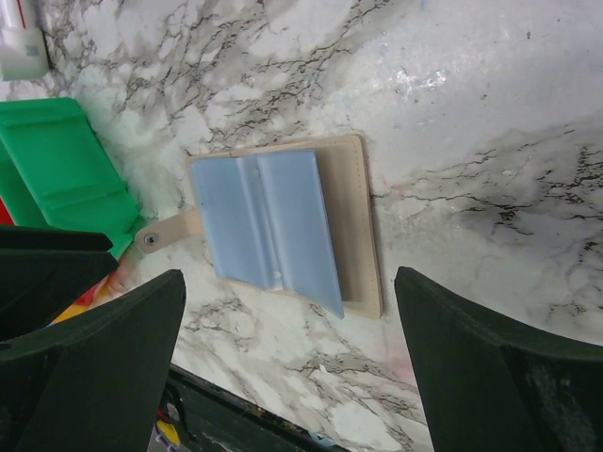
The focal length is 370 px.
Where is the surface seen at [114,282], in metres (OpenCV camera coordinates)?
(-0.258, 0.073, 0.500)

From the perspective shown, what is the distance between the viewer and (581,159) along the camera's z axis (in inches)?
5.16

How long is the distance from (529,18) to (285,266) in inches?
7.01

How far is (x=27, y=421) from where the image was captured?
0.064m

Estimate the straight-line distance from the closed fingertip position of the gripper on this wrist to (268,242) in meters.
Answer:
0.099

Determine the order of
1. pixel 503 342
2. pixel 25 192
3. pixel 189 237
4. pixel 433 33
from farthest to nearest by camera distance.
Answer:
pixel 25 192 → pixel 189 237 → pixel 433 33 → pixel 503 342

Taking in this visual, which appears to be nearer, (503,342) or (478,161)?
(503,342)

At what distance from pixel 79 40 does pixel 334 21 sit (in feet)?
0.939

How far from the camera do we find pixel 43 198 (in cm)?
31.7

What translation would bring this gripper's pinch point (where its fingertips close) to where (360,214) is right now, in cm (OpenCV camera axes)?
(3.6, -2.7, 4.7)

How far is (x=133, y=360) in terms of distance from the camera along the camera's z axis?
0.336 feet

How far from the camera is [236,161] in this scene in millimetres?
239

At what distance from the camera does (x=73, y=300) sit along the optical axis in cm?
24.1

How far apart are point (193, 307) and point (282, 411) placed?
0.131 m

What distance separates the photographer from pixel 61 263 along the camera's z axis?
0.758 ft

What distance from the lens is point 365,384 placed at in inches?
9.67

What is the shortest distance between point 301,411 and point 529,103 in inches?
10.94

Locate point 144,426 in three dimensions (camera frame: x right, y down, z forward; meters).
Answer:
(-0.048, 0.059, 0.109)

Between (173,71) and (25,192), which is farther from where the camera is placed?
(25,192)

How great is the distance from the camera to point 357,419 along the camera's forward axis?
263mm

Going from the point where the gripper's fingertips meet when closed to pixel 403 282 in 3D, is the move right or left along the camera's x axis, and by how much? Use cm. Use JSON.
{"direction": "right", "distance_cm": 4.3}

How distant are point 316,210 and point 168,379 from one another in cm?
41.9

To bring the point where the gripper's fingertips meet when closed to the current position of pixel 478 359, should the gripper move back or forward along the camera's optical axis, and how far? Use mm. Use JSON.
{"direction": "back", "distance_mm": 70}

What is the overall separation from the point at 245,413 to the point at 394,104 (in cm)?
35.3

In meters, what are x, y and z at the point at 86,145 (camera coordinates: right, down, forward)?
(-0.221, -0.084, 0.372)

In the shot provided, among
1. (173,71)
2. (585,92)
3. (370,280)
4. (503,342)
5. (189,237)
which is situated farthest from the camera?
(189,237)

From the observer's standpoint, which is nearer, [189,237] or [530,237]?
[530,237]
